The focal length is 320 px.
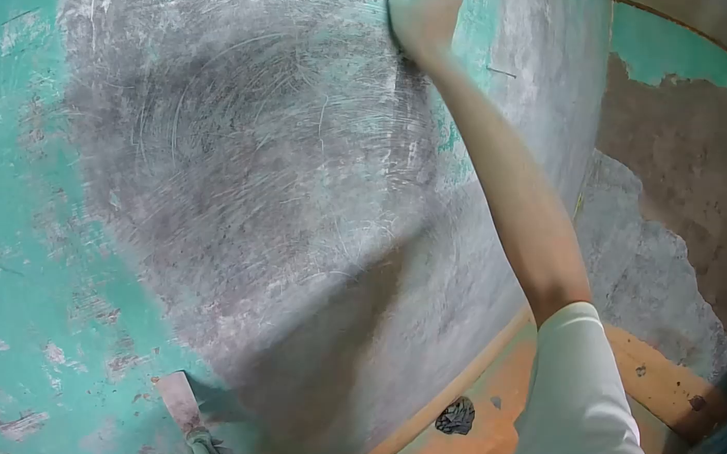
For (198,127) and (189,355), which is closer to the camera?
(198,127)

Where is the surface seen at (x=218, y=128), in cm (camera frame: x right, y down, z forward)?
(-12.1, -8.7, 24.4)

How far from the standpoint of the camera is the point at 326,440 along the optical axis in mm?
661

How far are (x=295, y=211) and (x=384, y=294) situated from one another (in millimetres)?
259

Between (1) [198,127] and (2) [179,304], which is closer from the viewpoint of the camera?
(1) [198,127]

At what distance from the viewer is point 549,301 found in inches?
9.58

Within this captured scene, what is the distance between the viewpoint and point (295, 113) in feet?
0.949

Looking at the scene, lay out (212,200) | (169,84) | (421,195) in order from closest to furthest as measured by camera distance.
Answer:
(169,84) < (212,200) < (421,195)

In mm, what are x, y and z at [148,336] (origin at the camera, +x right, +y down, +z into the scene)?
(-225, 109, 263)

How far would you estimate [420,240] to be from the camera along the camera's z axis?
0.549m

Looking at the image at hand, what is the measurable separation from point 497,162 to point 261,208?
0.231 metres

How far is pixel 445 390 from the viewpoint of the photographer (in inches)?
51.08

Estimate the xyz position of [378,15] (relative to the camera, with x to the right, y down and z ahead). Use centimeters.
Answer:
(2.0, -23.3, 29.4)

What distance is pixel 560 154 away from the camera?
40.59 inches

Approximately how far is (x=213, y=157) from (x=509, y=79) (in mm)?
569

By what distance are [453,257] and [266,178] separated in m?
0.494

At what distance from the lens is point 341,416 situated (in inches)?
25.56

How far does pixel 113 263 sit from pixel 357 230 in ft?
0.974

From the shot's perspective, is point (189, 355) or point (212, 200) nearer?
point (212, 200)

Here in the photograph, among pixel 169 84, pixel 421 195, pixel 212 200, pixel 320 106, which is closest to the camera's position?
pixel 169 84

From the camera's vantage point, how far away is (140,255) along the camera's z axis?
0.233 meters

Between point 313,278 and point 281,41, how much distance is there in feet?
0.936

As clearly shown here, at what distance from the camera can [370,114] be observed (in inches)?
13.92
